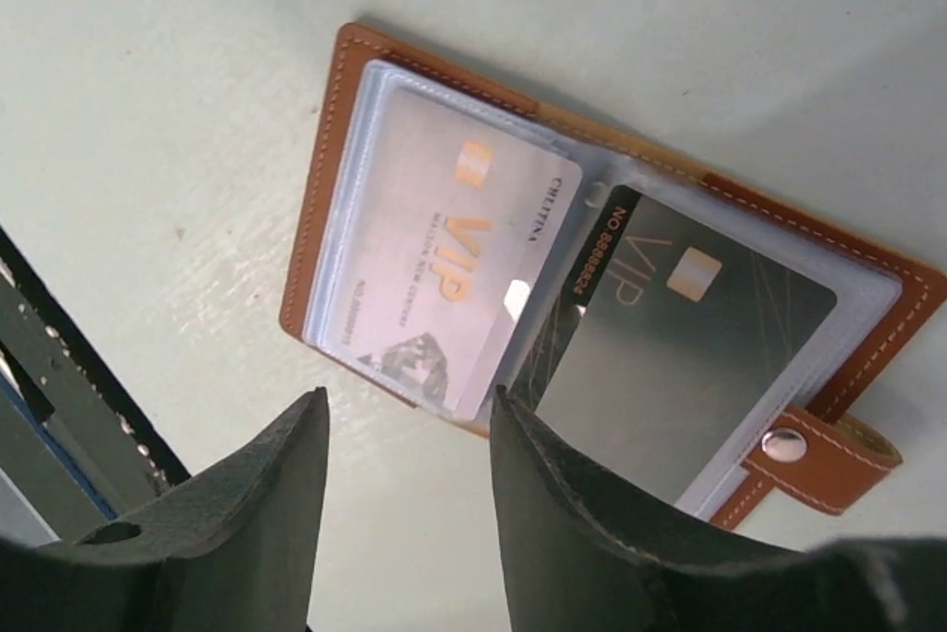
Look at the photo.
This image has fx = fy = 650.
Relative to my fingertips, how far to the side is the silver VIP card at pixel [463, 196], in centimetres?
1.5 right
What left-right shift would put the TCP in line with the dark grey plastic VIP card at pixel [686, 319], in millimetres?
67 right
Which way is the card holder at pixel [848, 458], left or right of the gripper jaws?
right
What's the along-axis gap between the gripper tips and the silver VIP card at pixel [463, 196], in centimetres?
5.4
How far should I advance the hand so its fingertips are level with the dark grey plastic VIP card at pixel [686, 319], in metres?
0.019
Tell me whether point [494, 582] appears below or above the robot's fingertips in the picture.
below
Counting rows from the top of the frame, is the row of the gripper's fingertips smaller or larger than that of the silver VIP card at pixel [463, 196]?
larger
